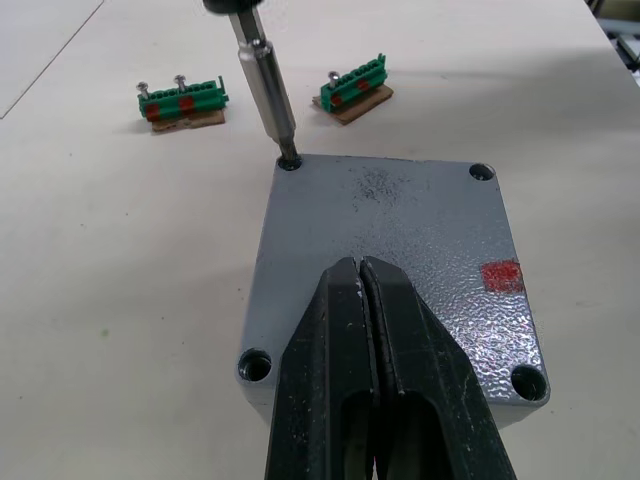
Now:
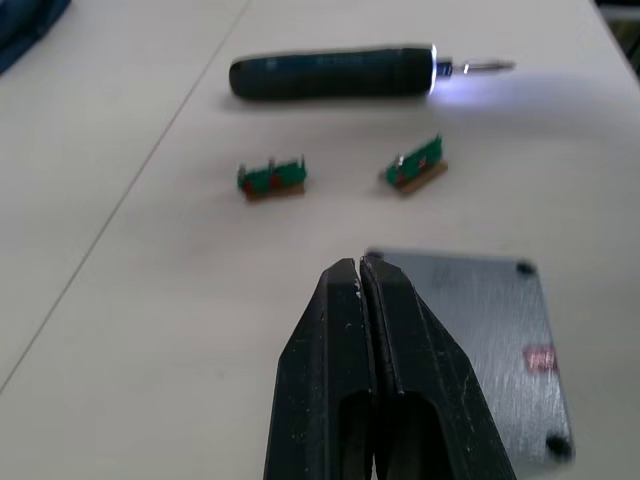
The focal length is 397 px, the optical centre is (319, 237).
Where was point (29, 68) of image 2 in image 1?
out of view
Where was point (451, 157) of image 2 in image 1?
[395, 84]
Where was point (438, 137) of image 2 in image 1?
[380, 57]
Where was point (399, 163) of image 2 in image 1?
[334, 83]
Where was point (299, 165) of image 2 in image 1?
[217, 89]
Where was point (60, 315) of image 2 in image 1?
out of view
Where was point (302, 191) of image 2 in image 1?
[222, 117]
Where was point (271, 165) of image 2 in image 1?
[181, 86]
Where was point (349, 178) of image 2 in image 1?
hidden
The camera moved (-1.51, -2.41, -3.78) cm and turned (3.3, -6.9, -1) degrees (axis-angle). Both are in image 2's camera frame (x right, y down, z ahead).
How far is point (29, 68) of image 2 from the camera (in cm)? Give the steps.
Match in image 1: out of view, so can't triangulate
Depth by eye ≈ 44.2 cm
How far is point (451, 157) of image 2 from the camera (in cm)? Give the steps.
Match in image 1: (395, 84)
Lens distortion: small
With the camera's turn undone = (395, 84) rotated by (-3.3, 6.9, 1) degrees = (446, 107)
Parallax in y = 107 - 157 = -50 px
Pixels from centre = 107 - 237 = -130 px
Depth = (focal length × move down - pixels from centre × move ahead) / parallax = (397 × (-2.41) - (-130) × (-3.78)) / (-50) = (-956.77 - 491.4) / (-50) = -1448.17 / (-50) = 29.0 cm
